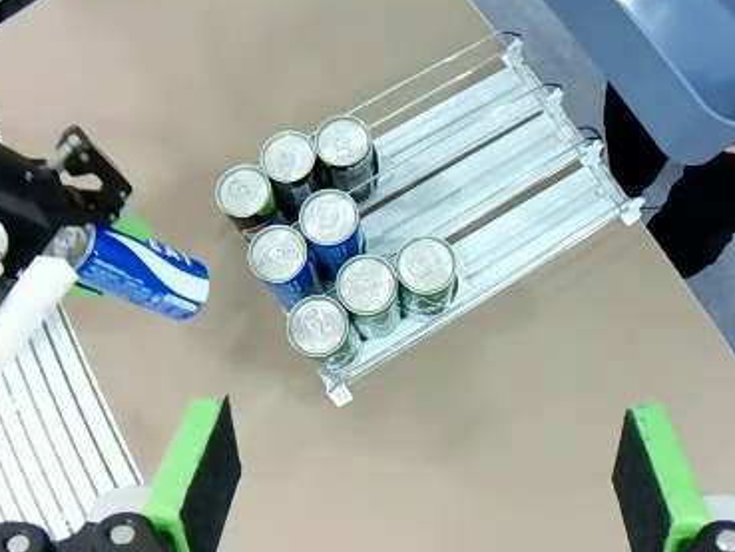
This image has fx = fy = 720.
> Depth estimate for point (630, 355), please. Measure in mm. Just the number.
700
> Depth estimate for point (724, 88), please. Measure in mm. Just the number.
519
> Depth estimate for point (702, 295), please. Measure in mm. Just the number.
1607
> Depth estimate for point (618, 242), please. Measure in mm. Just the number.
731
> Depth estimate for point (435, 44), please. Measure in mm. Just the number.
808
> Depth estimate for point (232, 277), please. Measure in mm. Just the number.
756
